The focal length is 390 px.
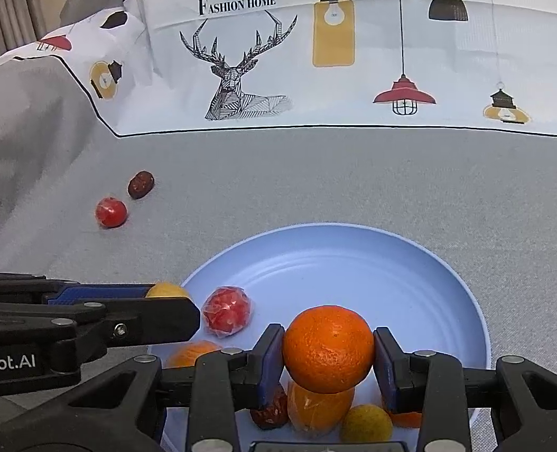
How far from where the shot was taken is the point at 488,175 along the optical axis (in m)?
0.36

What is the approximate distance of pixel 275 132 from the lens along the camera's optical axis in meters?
0.49

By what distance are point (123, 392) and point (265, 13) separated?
60.6 cm

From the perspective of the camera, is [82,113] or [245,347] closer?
[245,347]

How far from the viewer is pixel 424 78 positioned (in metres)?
0.49

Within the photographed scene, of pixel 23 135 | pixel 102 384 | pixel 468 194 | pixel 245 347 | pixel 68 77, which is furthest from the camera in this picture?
pixel 68 77

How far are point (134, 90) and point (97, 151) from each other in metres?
0.15

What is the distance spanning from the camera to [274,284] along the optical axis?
28.2 centimetres

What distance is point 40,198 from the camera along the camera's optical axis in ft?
1.45

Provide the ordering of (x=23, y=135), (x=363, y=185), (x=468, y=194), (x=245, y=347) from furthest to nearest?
1. (x=23, y=135)
2. (x=363, y=185)
3. (x=468, y=194)
4. (x=245, y=347)

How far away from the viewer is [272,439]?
193 millimetres

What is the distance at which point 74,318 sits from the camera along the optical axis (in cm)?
11.2

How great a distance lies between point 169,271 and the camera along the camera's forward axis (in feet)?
1.05

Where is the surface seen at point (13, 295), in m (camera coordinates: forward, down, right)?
(0.156, 0.031, -0.128)

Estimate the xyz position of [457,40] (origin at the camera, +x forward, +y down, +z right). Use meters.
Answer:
(0.478, -0.270, 0.247)

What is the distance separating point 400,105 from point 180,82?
0.36 metres

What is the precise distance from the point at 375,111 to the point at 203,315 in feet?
1.15

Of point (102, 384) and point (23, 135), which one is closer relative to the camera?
point (102, 384)

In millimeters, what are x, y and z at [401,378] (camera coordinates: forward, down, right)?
(95, 40, 32)

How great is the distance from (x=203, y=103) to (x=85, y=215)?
0.860 feet

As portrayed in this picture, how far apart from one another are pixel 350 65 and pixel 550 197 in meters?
0.34

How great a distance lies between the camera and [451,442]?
5.4 centimetres

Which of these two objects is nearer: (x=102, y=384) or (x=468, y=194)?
(x=102, y=384)
